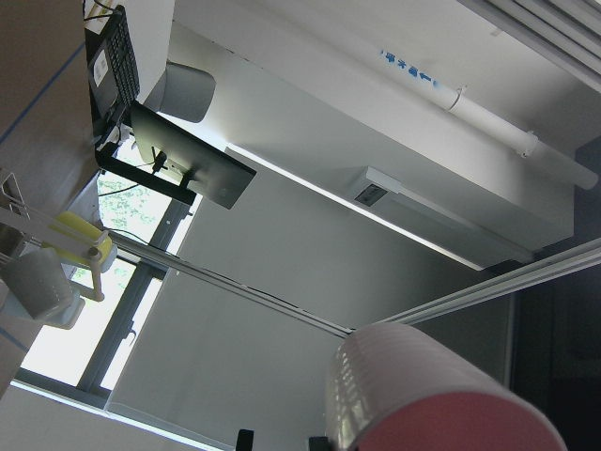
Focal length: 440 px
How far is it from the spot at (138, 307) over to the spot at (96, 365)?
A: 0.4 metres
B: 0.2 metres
A: 0.4 metres
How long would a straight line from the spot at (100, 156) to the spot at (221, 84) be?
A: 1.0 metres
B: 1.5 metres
B: 1.5 metres
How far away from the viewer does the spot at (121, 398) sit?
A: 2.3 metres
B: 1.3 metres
A: 2.3 metres
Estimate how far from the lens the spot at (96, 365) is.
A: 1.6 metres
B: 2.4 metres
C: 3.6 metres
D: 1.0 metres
B: 2.4 metres
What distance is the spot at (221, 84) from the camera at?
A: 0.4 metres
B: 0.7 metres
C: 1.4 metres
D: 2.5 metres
D: 2.5 metres
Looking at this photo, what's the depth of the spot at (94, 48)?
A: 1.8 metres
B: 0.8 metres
B: 0.8 metres
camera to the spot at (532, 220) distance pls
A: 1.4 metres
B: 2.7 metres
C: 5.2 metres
B: 2.7 metres
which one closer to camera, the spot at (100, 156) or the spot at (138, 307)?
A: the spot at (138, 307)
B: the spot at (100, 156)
B: the spot at (100, 156)
